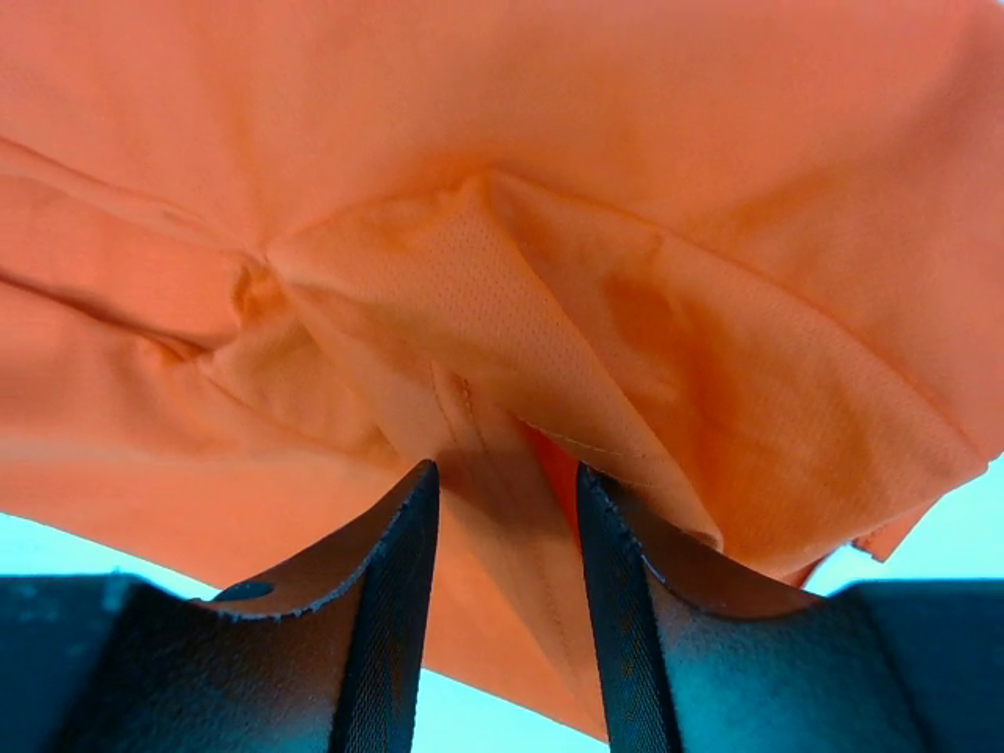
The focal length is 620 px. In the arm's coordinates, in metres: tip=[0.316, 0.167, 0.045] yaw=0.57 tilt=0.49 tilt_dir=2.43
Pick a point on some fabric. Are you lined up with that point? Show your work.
Fabric: pixel (325, 243)
Spot straight below the gripper: (516, 435)
Error right in the picture: about -0.046 m
Error up in the picture: about 0.049 m
Picture right, in the arm's axes = (cos(yaw), sin(yaw)) = (cos(0.57), sin(0.57)) = (0.842, 0.540)
Picture up, in the arm's axes = (-sin(yaw), cos(yaw)) = (-0.540, 0.842)
Move = error right * picture right + error up * picture up = -0.046 * (0.842, 0.540) + 0.049 * (-0.540, 0.842) = (-0.065, 0.016) m
Goal = tip + move = (0.316, 0.167) + (-0.065, 0.016) = (0.251, 0.183) m
Distance to move = sqrt((-0.065)^2 + 0.016^2) = 0.067 m
Lined up (within 0.02 m)? 0.067 >= 0.02, so no
